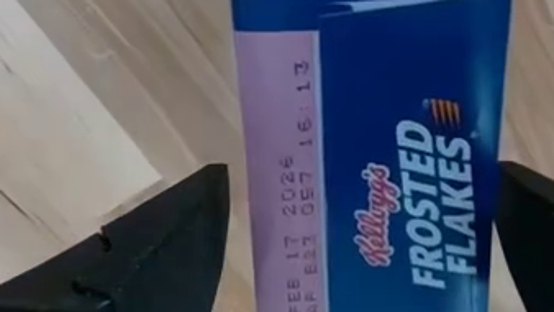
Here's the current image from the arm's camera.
Fingertips to the blue cereal box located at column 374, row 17, what's the distance? (in cm)
4.0 centimetres
